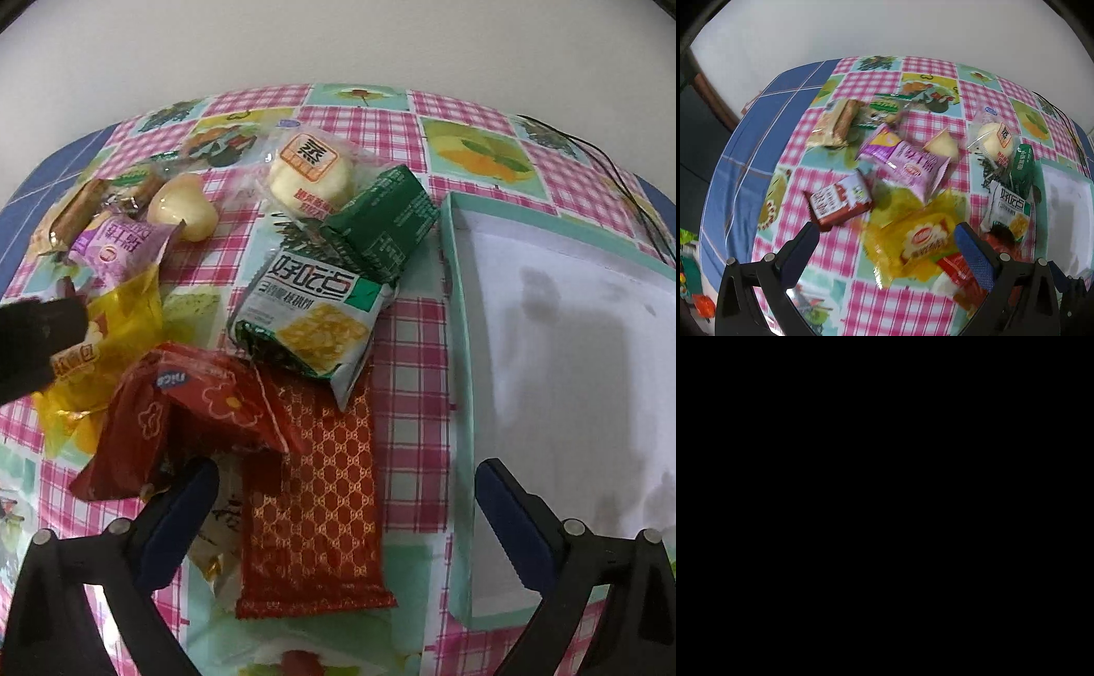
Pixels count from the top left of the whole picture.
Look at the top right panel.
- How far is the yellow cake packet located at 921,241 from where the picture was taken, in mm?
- Approx. 115 millimeters
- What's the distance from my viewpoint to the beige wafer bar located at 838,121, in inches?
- Approx. 8.0 inches
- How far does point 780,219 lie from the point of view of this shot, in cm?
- Approx. 17.8 centimeters
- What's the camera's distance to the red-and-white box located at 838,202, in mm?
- Approx. 161 millimeters
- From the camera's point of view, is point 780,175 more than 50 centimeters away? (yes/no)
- No
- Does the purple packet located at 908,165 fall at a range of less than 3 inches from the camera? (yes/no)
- No
